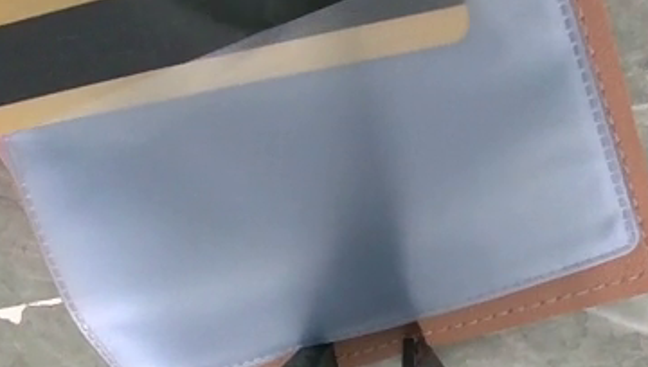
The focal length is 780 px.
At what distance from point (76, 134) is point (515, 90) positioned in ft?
0.231

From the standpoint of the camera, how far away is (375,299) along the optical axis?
0.134 meters

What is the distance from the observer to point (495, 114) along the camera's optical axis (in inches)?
4.78

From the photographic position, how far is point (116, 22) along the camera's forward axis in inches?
4.62

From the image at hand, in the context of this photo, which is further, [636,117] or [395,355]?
[395,355]

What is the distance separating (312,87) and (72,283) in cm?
5.7

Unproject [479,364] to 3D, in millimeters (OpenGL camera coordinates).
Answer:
(31, -36, -149)

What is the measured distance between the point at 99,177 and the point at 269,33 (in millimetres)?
39

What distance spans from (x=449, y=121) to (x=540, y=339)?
50 mm

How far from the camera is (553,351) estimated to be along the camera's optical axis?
0.145 m

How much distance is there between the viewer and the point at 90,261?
137 millimetres

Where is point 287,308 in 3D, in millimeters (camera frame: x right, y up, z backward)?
(-6, -22, -136)

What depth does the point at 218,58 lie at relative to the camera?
0.395ft

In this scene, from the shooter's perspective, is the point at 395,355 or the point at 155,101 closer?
the point at 155,101

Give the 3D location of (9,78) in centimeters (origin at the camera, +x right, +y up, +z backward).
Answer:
(-4.7, 1.5, -12.4)

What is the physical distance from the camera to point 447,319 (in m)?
0.144

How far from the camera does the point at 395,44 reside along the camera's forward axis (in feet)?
0.386

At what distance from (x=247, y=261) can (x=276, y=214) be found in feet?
0.033

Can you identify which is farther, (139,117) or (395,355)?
(395,355)

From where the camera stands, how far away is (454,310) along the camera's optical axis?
0.454 feet

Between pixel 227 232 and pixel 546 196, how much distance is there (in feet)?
0.175
